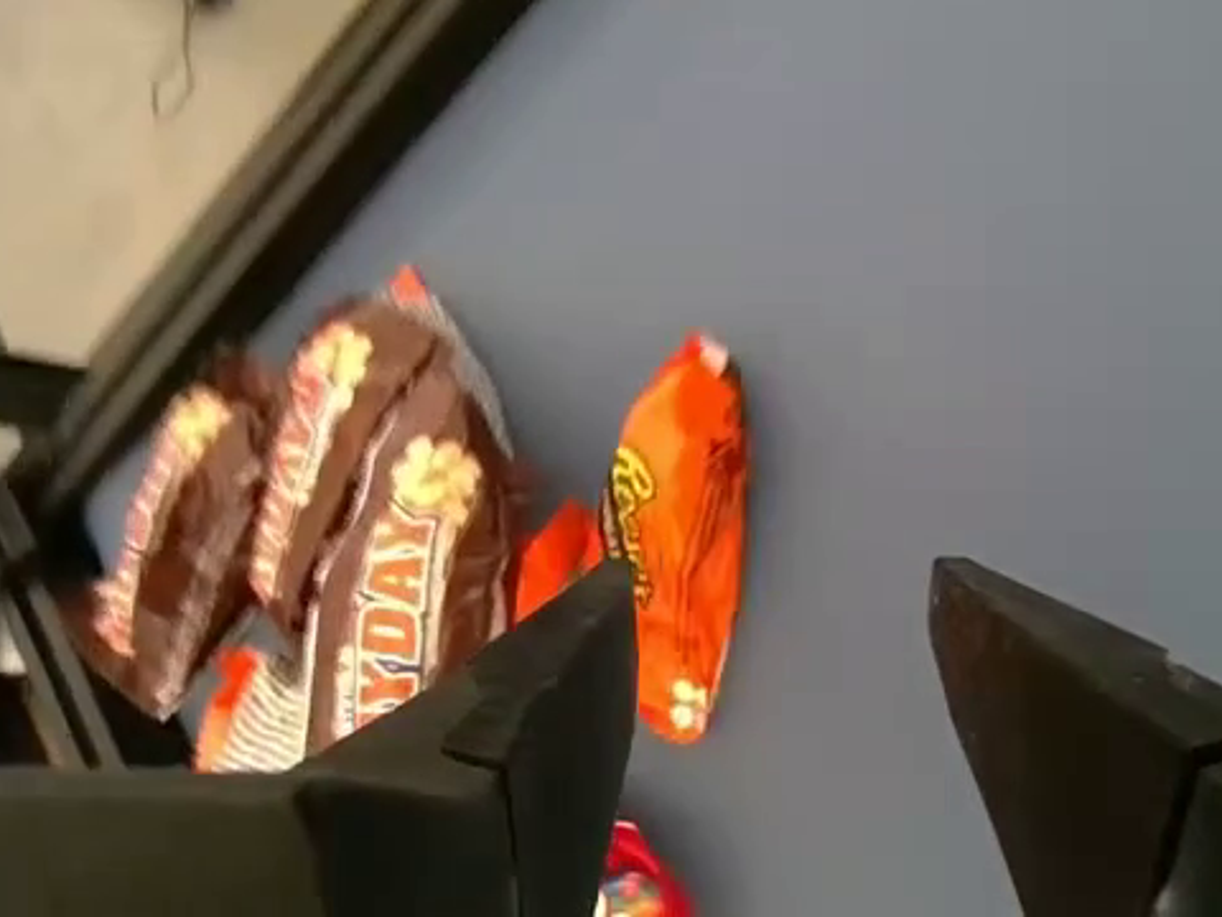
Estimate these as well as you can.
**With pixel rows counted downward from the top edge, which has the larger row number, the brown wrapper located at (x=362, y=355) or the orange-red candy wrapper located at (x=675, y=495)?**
The orange-red candy wrapper.

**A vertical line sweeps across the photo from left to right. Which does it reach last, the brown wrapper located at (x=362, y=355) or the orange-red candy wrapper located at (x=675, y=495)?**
The orange-red candy wrapper.

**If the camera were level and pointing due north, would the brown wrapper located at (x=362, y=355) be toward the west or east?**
West.

